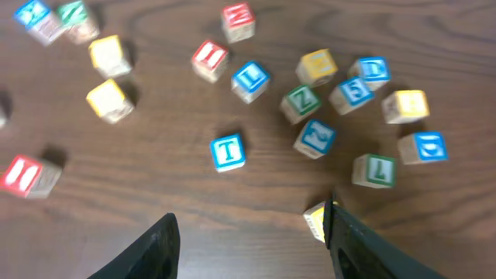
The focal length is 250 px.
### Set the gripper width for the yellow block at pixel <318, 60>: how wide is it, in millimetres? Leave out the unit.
33

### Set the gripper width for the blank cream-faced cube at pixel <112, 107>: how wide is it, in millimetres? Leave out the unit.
34

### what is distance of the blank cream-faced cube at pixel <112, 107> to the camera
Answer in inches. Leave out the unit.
10.4

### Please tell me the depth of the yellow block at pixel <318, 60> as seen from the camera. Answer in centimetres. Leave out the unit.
28.4

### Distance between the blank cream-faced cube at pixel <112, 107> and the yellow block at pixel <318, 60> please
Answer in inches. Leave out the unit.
9.1

